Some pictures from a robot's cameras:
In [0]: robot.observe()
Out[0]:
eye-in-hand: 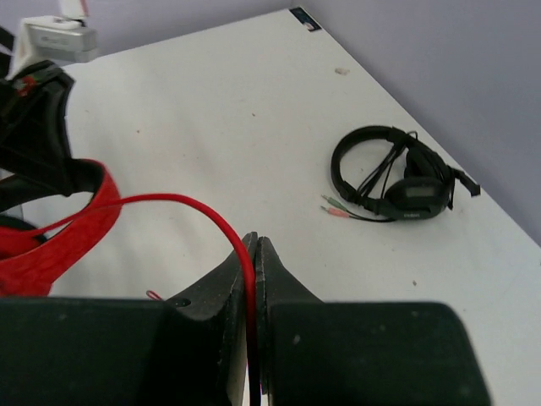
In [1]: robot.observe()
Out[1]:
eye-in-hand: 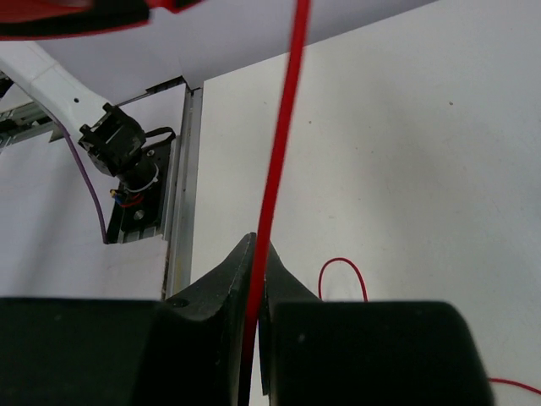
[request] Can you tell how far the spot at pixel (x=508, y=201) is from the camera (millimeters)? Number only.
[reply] 379
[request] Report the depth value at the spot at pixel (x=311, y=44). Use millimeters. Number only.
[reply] 707
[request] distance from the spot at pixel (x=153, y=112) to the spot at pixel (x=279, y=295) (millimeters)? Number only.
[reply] 744
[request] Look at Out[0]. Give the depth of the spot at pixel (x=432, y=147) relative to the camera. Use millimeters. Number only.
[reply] 609
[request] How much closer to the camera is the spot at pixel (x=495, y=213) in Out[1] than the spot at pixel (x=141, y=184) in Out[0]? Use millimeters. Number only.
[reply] 170
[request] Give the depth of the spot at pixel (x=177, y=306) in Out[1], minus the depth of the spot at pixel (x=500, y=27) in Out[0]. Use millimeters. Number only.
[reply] -385
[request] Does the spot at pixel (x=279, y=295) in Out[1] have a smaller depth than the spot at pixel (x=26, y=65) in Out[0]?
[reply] Yes
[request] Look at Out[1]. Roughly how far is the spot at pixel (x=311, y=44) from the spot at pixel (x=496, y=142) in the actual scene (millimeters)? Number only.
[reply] 436
